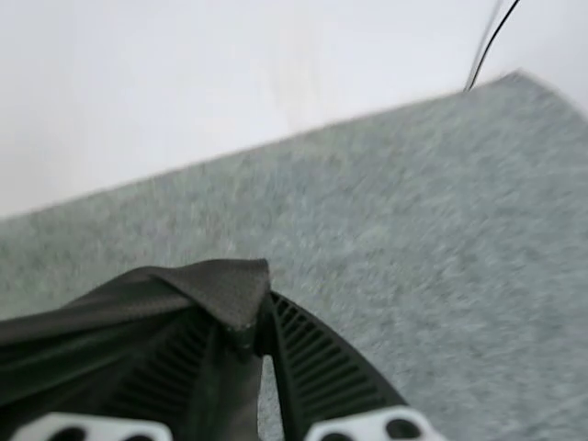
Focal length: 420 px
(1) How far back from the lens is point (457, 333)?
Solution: Approximately 26.4 cm.
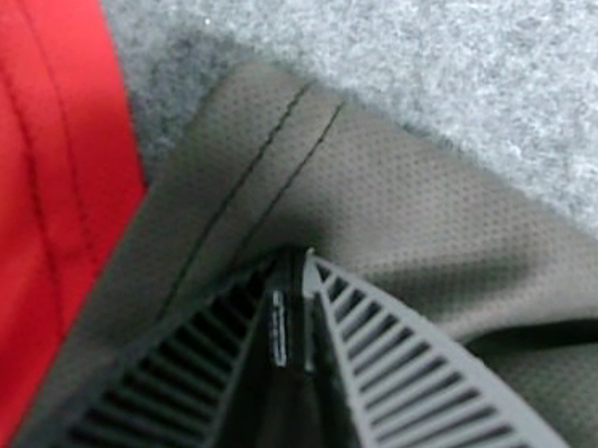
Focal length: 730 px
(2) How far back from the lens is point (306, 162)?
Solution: Approximately 13.5 cm.
